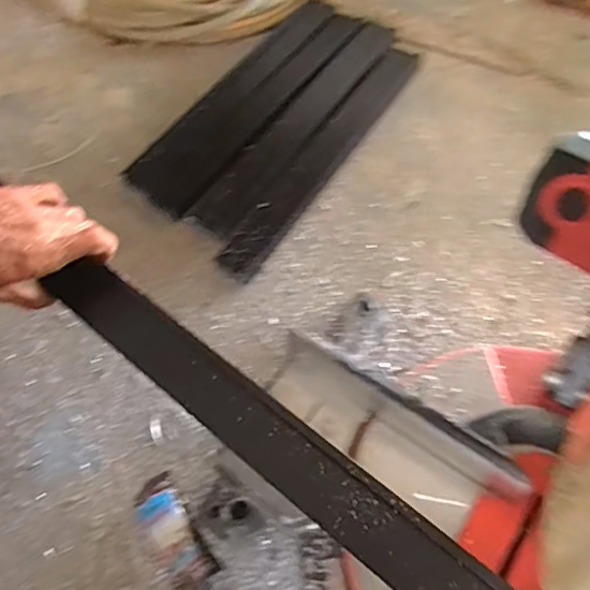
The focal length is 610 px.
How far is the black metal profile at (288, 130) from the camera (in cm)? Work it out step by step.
Opposite edges: (385, 29), (203, 228)
True size ≈ 33.2 cm
Size in the image = √((385 − 203)² + (228 − 29)²) = 270 px
Depth = focal length × true size ÷ size in the image = 610 × 33.2 ÷ 270 = 75.0 cm
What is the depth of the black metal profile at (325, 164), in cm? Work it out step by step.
Opposite edges: (405, 51), (227, 273)
True size ≈ 34.0 cm
Size in the image = √((405 − 227)² + (273 − 51)²) = 285 px
Depth = focal length × true size ÷ size in the image = 610 × 34.0 ÷ 285 = 72.8 cm
